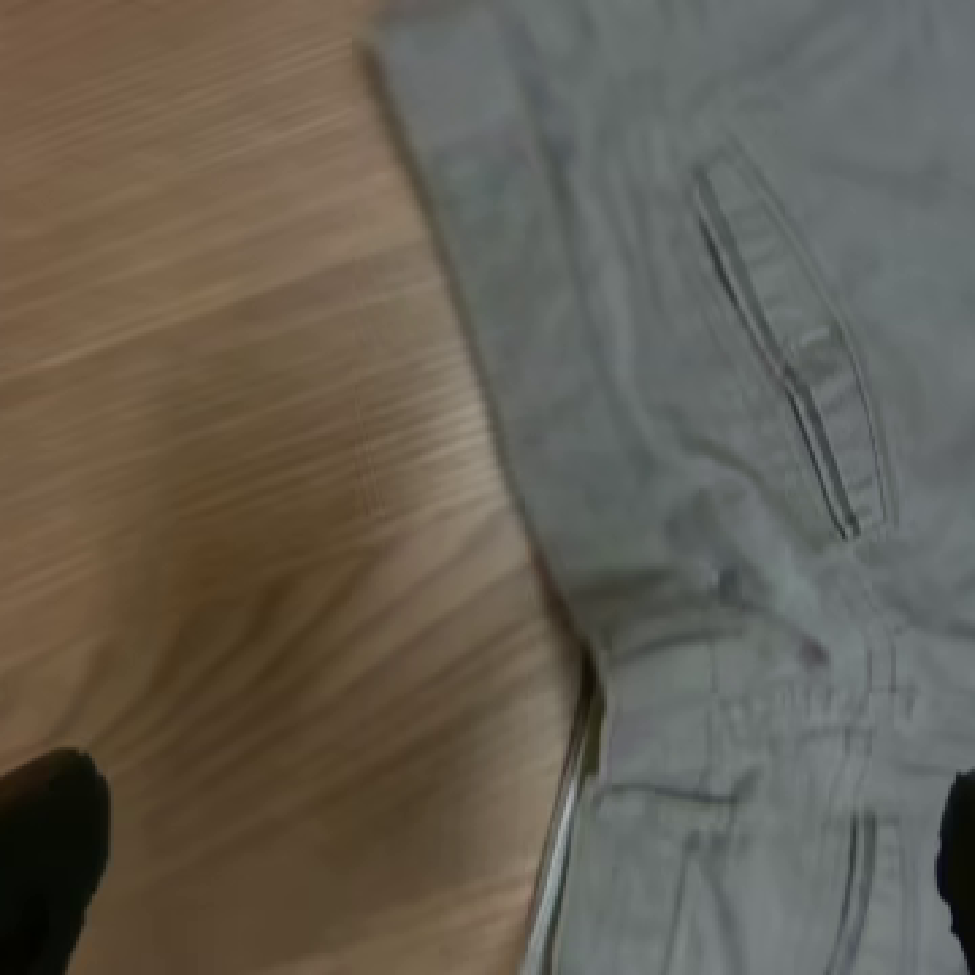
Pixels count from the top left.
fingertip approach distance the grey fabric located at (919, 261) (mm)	233
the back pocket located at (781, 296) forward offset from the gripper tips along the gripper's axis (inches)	9
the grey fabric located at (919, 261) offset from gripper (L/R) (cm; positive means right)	13
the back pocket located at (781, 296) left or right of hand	right
